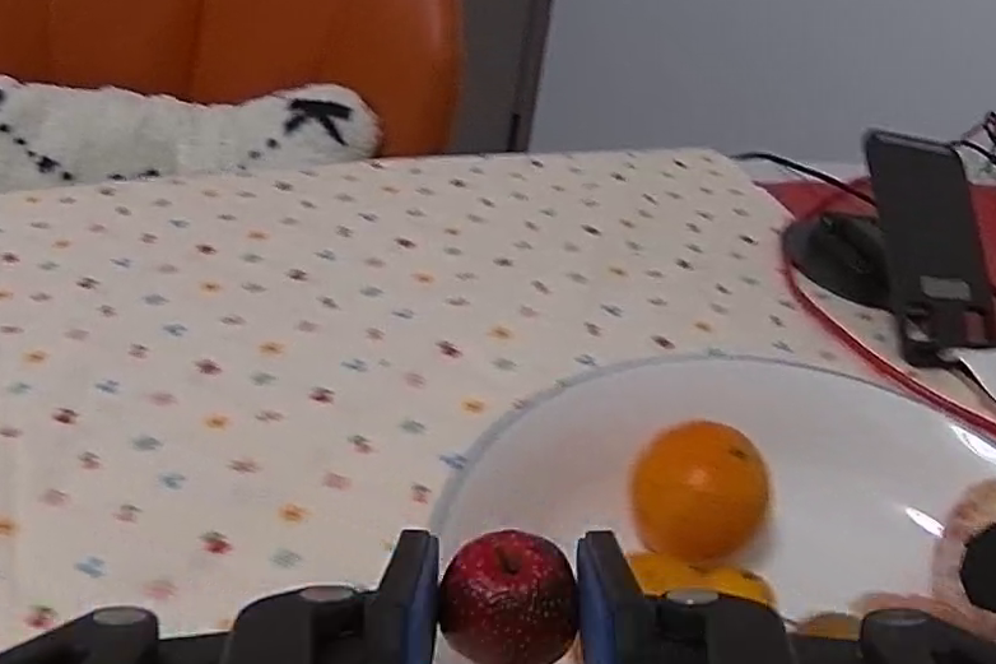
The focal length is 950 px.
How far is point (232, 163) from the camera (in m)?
0.63
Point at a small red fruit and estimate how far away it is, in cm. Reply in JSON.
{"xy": [505, 595], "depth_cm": 13.5}
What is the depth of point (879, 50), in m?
1.02
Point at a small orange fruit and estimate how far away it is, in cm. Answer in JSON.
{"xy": [702, 481], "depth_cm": 25.1}
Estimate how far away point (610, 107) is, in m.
1.59
